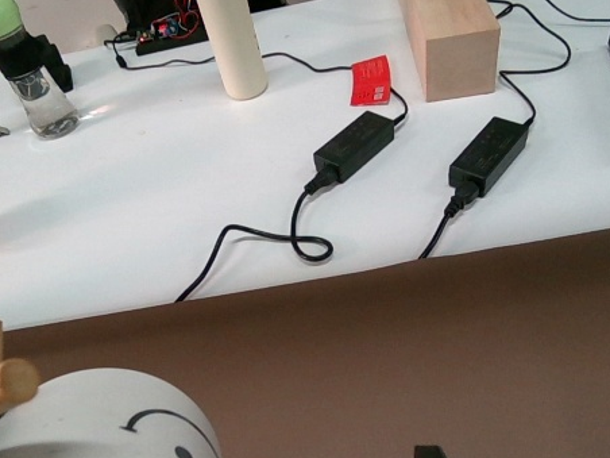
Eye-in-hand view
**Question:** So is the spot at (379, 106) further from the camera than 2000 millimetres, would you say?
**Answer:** no

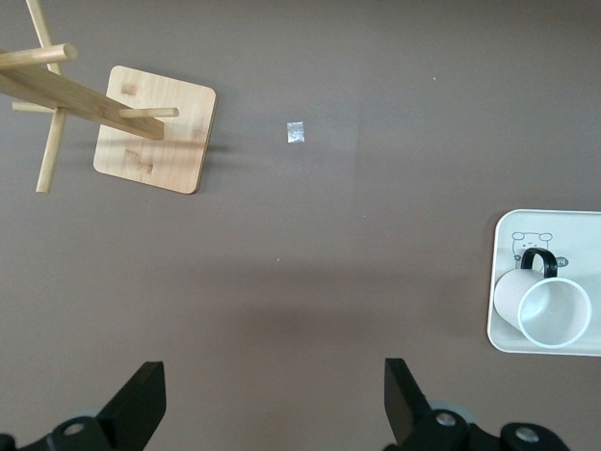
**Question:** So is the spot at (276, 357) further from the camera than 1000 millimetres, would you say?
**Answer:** no

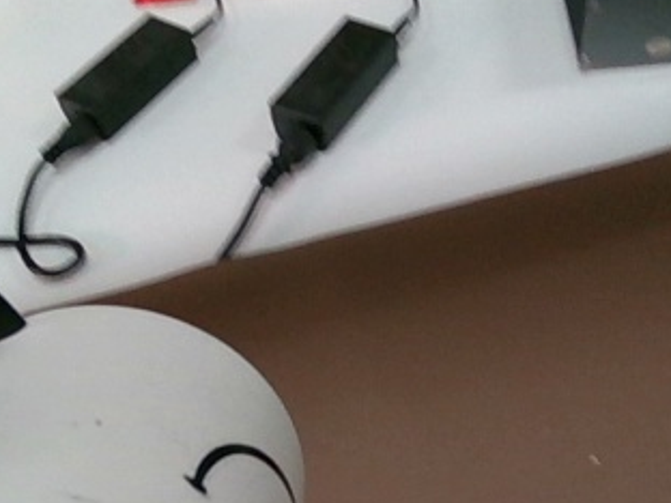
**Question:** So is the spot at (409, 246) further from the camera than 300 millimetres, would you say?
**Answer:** yes

